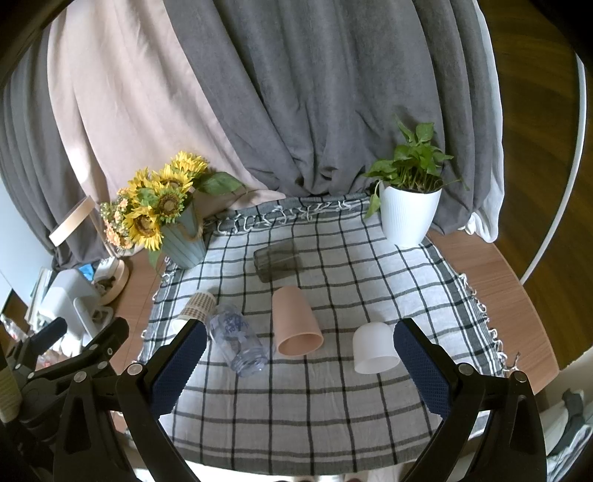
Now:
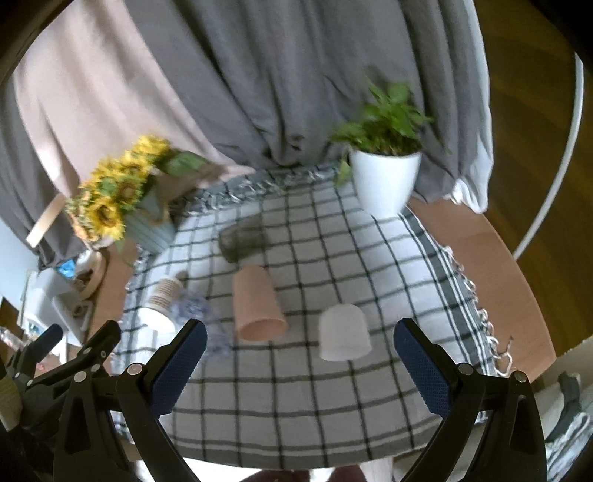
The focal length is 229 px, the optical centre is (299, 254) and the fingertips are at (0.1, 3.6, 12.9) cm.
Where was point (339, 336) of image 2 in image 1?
[370, 351]
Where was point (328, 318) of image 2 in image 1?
[360, 335]
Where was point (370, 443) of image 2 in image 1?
[396, 448]
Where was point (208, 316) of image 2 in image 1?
[245, 331]
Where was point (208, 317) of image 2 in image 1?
[245, 332]
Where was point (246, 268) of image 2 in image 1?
[282, 287]
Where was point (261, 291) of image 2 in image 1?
[300, 309]
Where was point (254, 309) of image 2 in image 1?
[294, 325]
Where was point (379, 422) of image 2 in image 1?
[404, 428]
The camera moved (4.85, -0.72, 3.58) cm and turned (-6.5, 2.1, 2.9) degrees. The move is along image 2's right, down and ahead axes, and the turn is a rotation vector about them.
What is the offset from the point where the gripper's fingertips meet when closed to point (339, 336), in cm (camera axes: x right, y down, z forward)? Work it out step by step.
In image 1: (370, 351)
Lens distortion: too large to triangulate
Depth by eye ≈ 28.5 cm
Right of the camera ≈ 5.3 cm
Down from the camera ≈ 10.7 cm
From the fingertips = (right, down, depth) - fingertips = (5.3, 10.7, 28.5) - (0.1, 3.6, 12.9) = (5.2, 7.1, 15.6) cm
Between the fingers? no
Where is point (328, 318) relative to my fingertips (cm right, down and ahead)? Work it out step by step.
In image 1: (360, 335)
Lens distortion: too large to triangulate
Depth by eye ≈ 31.1 cm
Right of the camera ≈ 4.1 cm
Down from the camera ≈ 9.0 cm
From the fingertips = (right, down, depth) - fingertips = (4.1, 9.0, 31.1) - (0.1, 3.6, 12.9) = (4.0, 5.4, 18.2) cm
Between the fingers? no
